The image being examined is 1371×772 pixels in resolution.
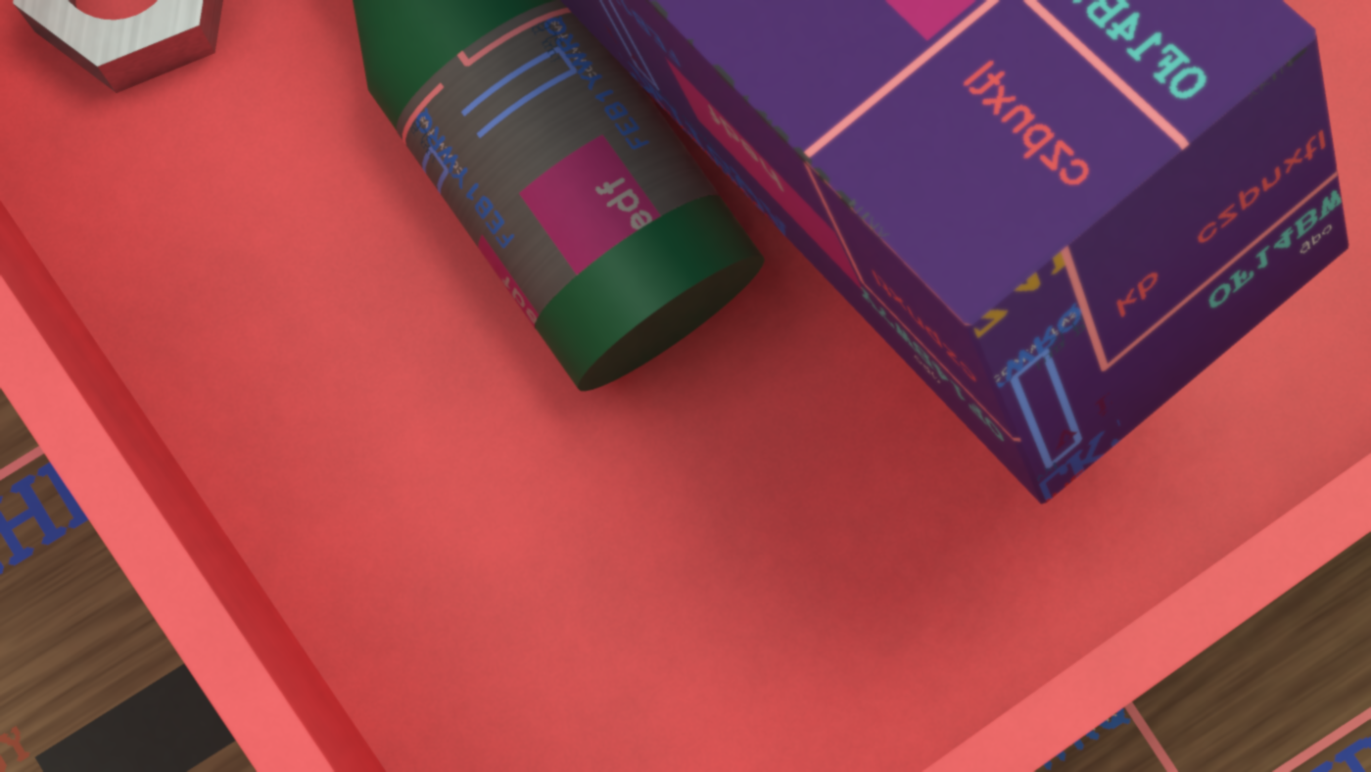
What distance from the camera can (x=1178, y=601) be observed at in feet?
1.624

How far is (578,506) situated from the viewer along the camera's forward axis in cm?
61.7

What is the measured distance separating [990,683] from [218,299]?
177 millimetres

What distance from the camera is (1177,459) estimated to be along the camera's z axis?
61.7 cm

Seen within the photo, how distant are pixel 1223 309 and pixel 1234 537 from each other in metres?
0.118

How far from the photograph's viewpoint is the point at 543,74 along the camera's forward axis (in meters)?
0.587

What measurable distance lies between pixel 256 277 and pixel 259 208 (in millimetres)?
15

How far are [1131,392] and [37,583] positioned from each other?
23.9cm

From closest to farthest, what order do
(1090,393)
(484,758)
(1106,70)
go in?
(1106,70) → (1090,393) → (484,758)

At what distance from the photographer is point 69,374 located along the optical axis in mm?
506

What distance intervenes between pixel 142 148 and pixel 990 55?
0.226 m

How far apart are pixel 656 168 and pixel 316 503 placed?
0.332ft

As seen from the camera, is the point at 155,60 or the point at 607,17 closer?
the point at 607,17

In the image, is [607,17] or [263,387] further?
[263,387]

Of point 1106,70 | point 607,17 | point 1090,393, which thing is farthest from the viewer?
point 607,17

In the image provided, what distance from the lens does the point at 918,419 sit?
619 millimetres

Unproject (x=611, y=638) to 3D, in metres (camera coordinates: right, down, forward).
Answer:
(-0.015, 0.051, 0.612)

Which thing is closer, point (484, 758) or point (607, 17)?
point (607, 17)

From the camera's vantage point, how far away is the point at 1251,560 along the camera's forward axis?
49.6 cm

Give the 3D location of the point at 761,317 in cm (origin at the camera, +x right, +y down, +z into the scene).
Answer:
(1.6, -1.4, 62.3)

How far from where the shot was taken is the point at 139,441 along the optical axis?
55.9 cm

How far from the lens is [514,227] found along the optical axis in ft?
1.926

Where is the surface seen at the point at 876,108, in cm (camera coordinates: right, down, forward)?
(3.0, -4.4, 47.4)
